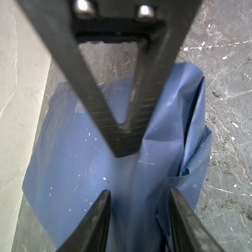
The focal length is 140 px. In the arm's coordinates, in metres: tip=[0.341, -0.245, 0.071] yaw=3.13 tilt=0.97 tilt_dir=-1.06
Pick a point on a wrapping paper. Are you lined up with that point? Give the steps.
Wrapping paper: pixel (74, 156)
Going straight down, the gripper lands at: (140, 200)
Offset right in the picture ≈ -0.067 m
Offset up in the picture ≈ 0.030 m
Picture right, in the arm's axes = (cos(yaw), sin(yaw)) = (cos(3.13), sin(3.13)) = (-1.000, 0.012)
Picture up, in the arm's axes = (-sin(yaw), cos(yaw)) = (-0.012, -1.000)
Move = offset right × picture right + offset up × picture up = -0.067 × (-1.000, 0.012) + 0.030 × (-0.012, -1.000) = (0.067, -0.031) m
Target = tip + move = (0.341, -0.245) + (0.067, -0.031) = (0.408, -0.276) m
Length of the move = √(0.067² + (-0.031)²) = 0.074 m
Lined up (within 0.02 m)? 0.074 ≥ 0.02, so no
